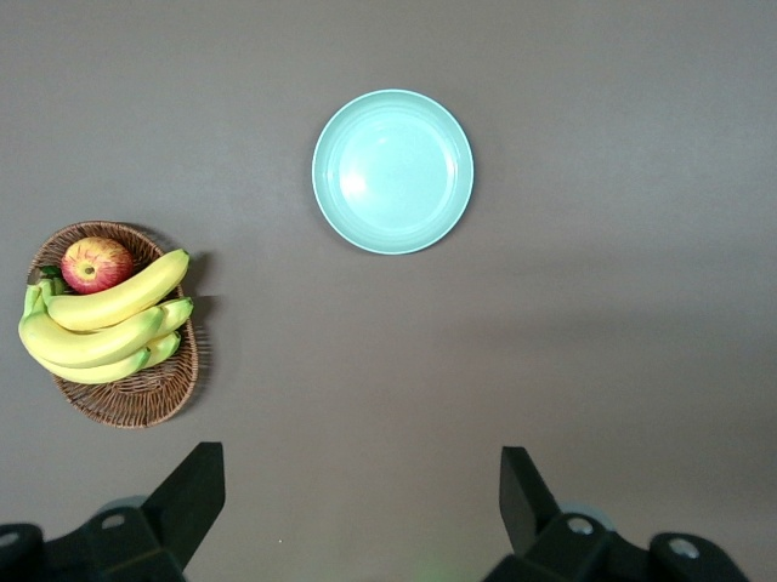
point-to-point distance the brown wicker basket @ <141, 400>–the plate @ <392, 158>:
18.8 inches
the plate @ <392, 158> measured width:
7.8 inches
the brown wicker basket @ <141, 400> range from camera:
25.6 inches
